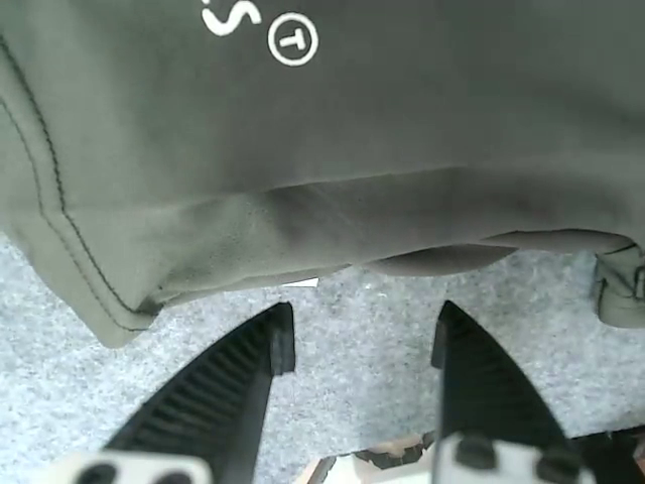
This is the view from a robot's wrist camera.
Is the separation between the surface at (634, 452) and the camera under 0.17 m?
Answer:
No
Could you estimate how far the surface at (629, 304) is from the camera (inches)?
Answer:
7.7
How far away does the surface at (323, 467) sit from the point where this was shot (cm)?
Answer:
26.2
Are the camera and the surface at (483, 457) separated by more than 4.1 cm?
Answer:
Yes
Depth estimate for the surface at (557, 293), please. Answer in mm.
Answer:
191
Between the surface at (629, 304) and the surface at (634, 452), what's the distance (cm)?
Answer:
14.0
